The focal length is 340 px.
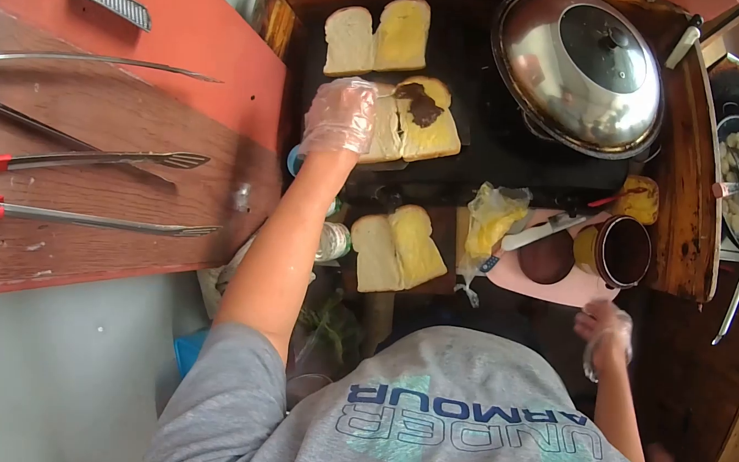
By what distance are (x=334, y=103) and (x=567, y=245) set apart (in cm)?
52.6

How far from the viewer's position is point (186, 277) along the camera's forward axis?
1.741 feet

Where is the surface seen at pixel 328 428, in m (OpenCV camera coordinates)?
(-0.035, 0.149, 0.227)

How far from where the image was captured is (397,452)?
0.206m

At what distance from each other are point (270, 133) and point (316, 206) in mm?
296

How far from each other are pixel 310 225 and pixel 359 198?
0.345 metres

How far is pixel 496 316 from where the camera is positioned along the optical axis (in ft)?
4.253

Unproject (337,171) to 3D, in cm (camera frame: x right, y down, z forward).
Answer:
(-3.8, -7.0, 39.8)

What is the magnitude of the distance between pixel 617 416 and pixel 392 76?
2.309 feet

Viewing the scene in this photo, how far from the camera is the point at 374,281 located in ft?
2.246

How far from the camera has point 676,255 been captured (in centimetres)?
43.7

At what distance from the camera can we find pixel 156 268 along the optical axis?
0.351 m

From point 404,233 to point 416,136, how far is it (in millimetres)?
207

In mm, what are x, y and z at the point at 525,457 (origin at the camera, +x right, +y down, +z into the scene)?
(116, 173, 196)

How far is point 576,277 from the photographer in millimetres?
609

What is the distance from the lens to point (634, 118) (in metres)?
0.407

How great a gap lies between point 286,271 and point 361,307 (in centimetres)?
82.0

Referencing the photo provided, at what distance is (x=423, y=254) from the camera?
65.9 centimetres

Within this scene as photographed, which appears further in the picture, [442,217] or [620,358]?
[442,217]
